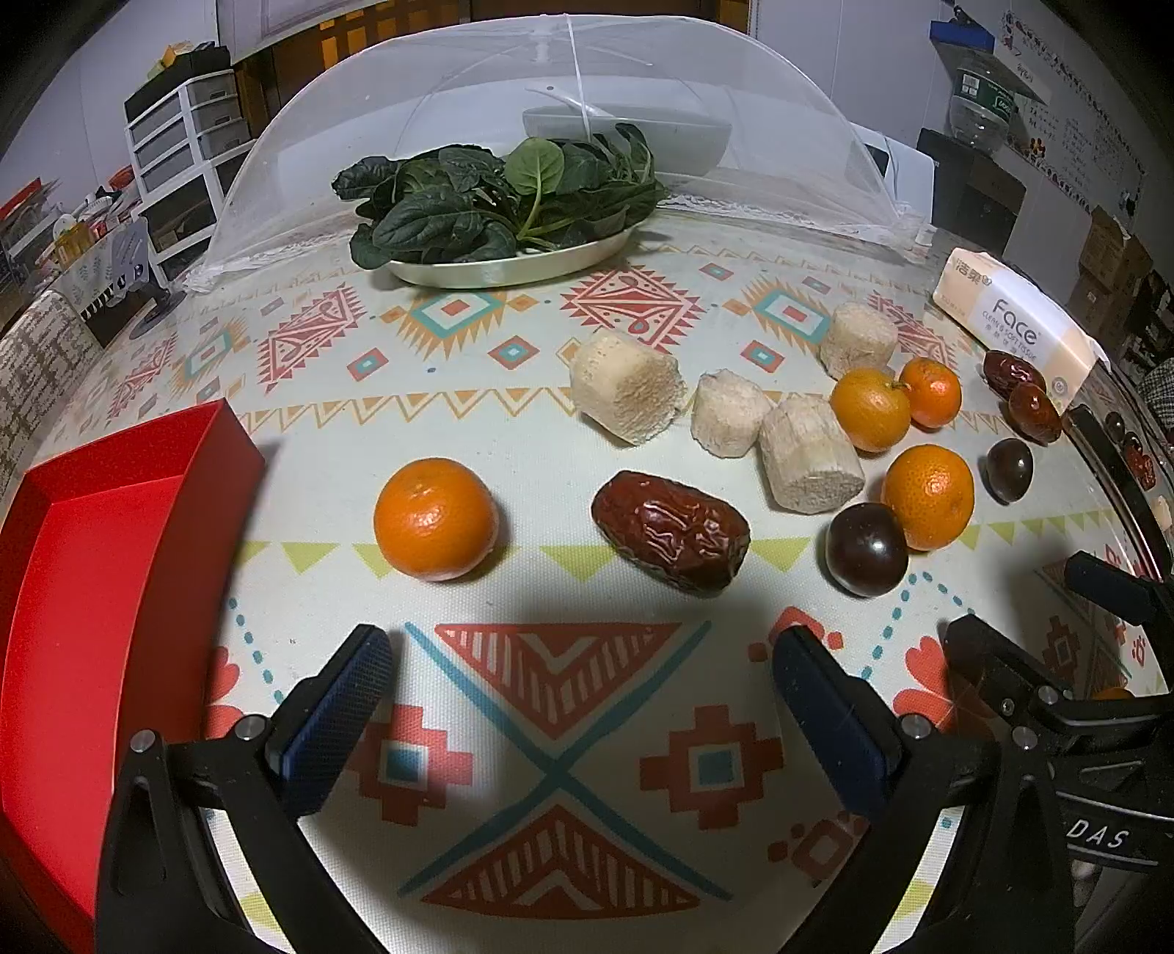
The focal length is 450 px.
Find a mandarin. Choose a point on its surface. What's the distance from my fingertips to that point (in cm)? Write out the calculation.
Where the fingertips would meet: pixel (582, 615), depth ≈ 13.1 cm
Mandarin: pixel (434, 517), depth ≈ 10.7 cm
Forward = object depth − fingertip depth = 10.7 − 13.1 = -2.4 cm
Right of the fingertips ≈ -3.7 cm
Down from the fingertips ≈ -3.0 cm
Straight-line distance = √(forward² + right² + down²) = √((-2.4)² + (-3.7)² + (-3.0)²) = 5.3 cm
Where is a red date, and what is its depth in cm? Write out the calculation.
Location: (672, 529)
Edge pixels: (595, 496), (741, 564)
Size in the image = √((741 − 595)² + (564 − 496)²) = 161 px
True size ≈ 4.3 cm
Depth = focal length × true size / size in the image = 450 × 4.3 / 161 = 12.0 cm
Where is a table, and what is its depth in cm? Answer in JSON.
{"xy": [557, 742], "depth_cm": 10.0}
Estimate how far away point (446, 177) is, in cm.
19.9
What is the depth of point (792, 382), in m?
0.181
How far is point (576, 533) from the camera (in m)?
0.136
